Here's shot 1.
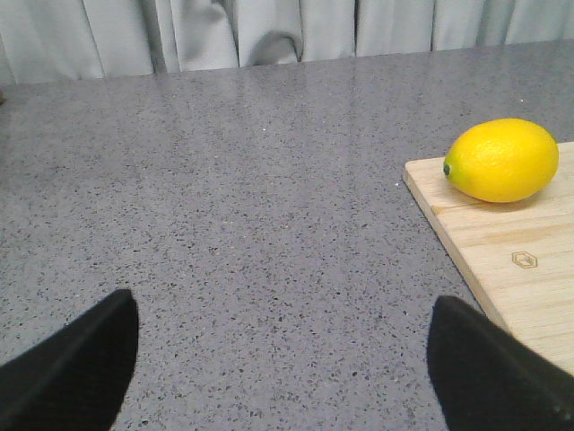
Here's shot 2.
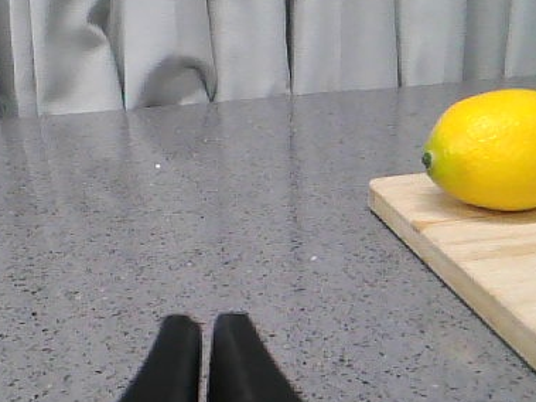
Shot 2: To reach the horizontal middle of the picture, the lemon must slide left.
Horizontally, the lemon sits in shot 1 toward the right.
